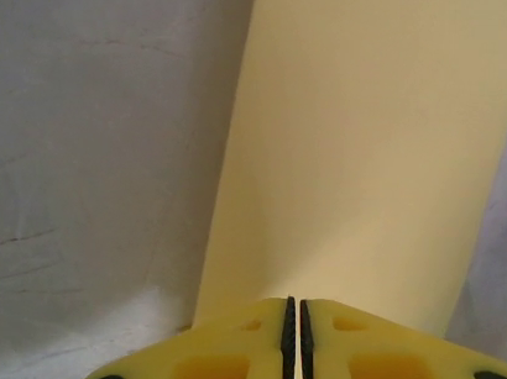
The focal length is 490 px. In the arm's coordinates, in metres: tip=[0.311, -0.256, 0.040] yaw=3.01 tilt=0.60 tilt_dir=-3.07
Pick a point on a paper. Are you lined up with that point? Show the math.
Paper: pixel (387, 89)
Spot straight below the gripper: (246, 272)
Offset right in the image: about 0.037 m
Offset up in the image: about 0.037 m
Image right, in the arm's axes = (cos(yaw), sin(yaw)) = (cos(3.01), sin(3.01)) = (-0.991, 0.131)
Image up, in the arm's axes = (-sin(yaw), cos(yaw)) = (-0.131, -0.991)
Move = offset right * image right + offset up * image up = 0.037 * (-0.991, 0.131) + 0.037 * (-0.131, -0.991) = (-0.042, -0.032) m
Goal = tip + move = (0.311, -0.256) + (-0.042, -0.032) = (0.269, -0.288) m
Distance to move = sqrt((-0.042)^2 + (-0.032)^2) = 0.053 m
Lined up (within 0.02 m)? 0.053 >= 0.02, so no
